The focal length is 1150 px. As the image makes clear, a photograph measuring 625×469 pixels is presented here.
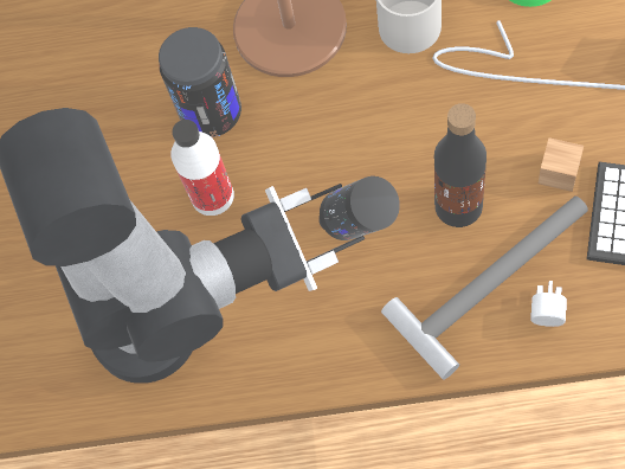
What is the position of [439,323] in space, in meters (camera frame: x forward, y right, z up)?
(1.363, 0.150, -0.106)

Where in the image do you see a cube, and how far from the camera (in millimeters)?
(560,165), 1408 millimeters

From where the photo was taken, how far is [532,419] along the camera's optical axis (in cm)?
228.0

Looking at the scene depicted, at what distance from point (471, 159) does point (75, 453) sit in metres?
1.354

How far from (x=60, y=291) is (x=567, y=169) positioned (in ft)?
2.129

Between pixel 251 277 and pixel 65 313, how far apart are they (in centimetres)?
29.4

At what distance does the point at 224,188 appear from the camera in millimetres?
1436

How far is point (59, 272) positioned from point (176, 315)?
5.97 inches

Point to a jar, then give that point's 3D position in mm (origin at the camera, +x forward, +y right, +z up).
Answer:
(200,81), at (1395, -136, 186)

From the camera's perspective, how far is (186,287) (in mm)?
1224

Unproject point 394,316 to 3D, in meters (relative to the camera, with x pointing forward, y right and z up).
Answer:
(1.373, 0.098, -0.098)

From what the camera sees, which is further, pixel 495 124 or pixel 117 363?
pixel 495 124

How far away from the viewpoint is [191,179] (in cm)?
138.2

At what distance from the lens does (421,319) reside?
139.4 centimetres

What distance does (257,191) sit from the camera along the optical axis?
1.485 metres

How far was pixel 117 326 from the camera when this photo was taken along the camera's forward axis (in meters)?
1.237

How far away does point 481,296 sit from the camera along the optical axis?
4.517ft

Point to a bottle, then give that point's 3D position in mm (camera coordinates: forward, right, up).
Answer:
(359, 209), at (1303, 53, 29)
